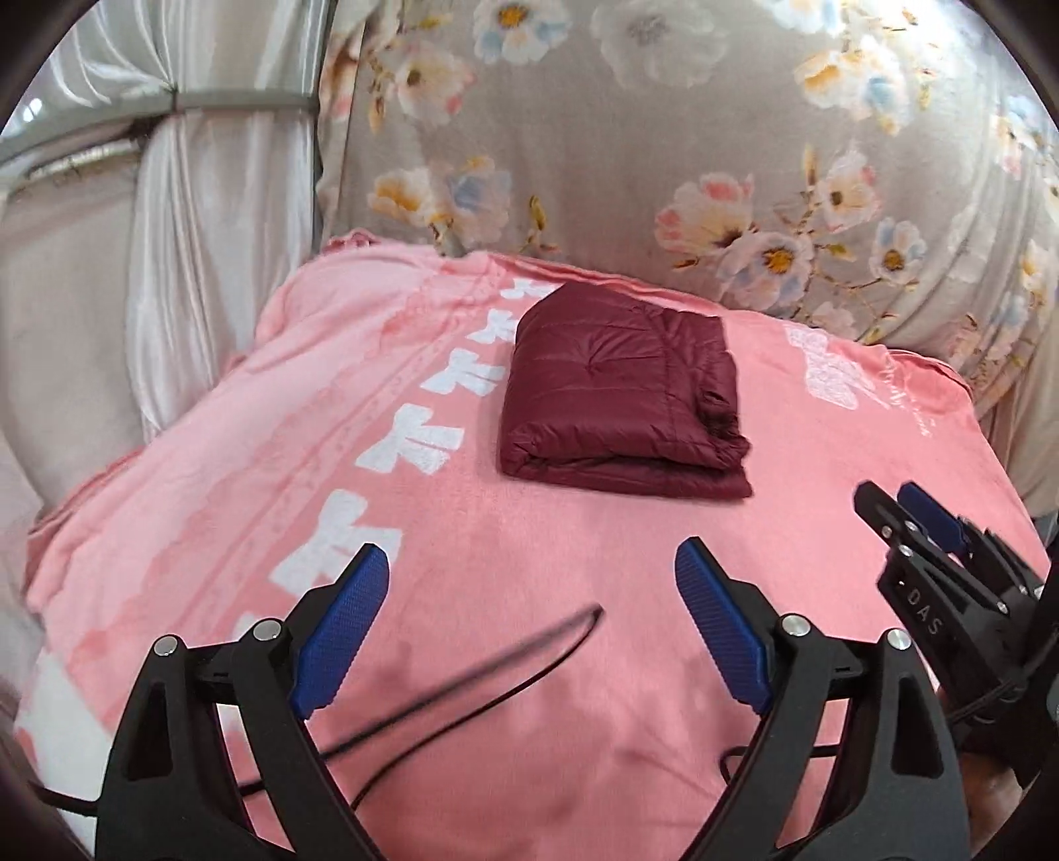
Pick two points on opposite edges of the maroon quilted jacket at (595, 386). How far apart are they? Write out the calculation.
True span ≈ 23.9 cm
Edge pixels: (508, 376), (738, 405)
Span in pixels = √((738 − 508)² + (405 − 376)²) = 232 px
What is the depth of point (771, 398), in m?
0.53
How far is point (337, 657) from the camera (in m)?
0.07
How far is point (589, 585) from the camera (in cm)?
29.7
